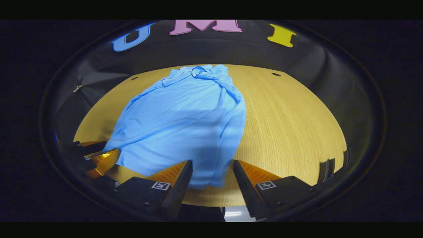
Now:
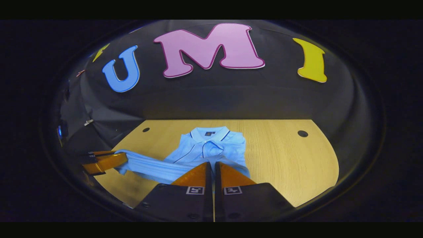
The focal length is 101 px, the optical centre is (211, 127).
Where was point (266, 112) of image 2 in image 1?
[243, 59]
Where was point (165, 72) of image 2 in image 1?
[170, 32]
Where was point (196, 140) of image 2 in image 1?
[186, 71]
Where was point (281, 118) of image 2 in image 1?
[257, 65]
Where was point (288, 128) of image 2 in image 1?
[263, 72]
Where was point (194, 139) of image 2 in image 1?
[184, 71]
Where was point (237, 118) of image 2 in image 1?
[219, 61]
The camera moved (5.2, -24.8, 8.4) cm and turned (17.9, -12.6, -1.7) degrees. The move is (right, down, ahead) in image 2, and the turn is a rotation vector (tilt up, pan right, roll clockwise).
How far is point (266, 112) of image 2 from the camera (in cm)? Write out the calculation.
Same point in image 1: (243, 59)
Lens distortion: too large to triangulate
Estimated depth ~ 44.9 cm
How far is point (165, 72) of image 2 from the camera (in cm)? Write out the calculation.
Same point in image 1: (170, 32)
Lens distortion: too large to triangulate
Estimated depth ~ 32.4 cm
